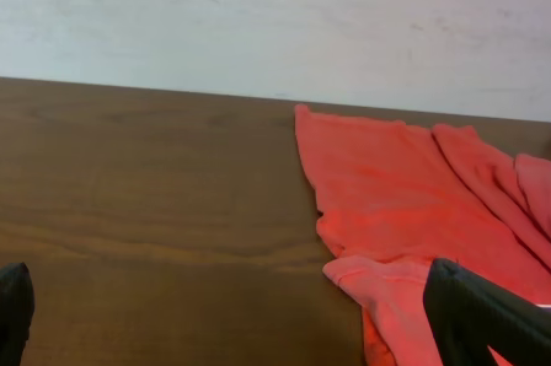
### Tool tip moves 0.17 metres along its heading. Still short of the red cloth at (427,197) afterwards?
Yes

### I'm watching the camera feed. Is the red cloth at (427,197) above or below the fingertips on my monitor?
Above

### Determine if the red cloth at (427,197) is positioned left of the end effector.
No

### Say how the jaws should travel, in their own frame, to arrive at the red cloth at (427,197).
0.207 metres right, then 0.146 metres down, then 0.283 metres forward

